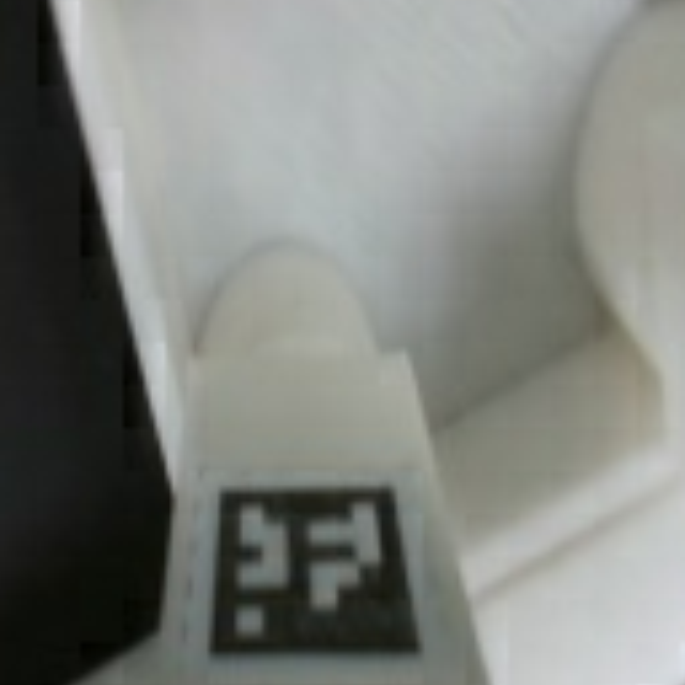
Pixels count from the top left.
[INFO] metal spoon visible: no
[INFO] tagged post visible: yes
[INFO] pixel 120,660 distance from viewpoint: 15.5 cm
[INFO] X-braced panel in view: no
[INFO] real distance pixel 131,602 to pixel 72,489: 1.7 cm
